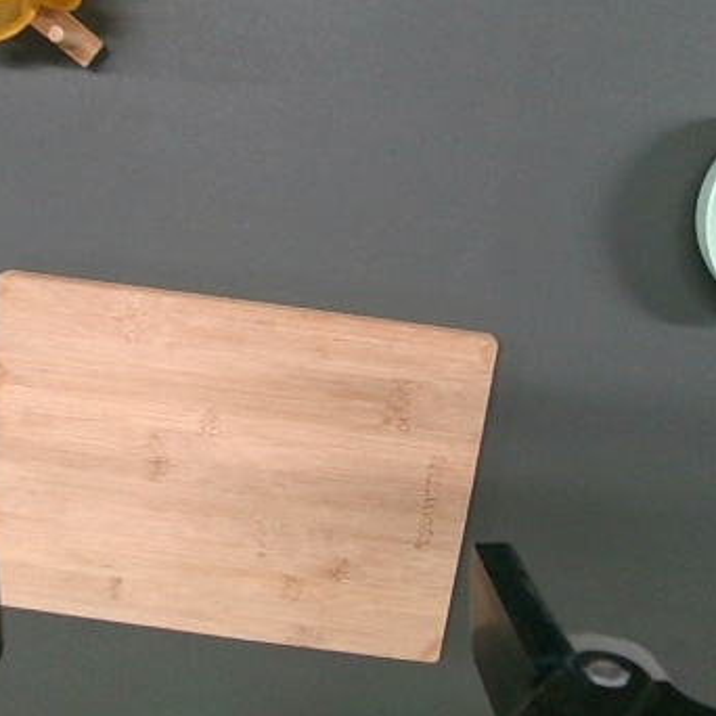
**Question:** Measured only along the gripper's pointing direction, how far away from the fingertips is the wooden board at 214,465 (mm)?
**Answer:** 380 millimeters

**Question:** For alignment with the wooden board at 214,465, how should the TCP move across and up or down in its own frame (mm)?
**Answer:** left by 41 millimeters and down by 89 millimeters

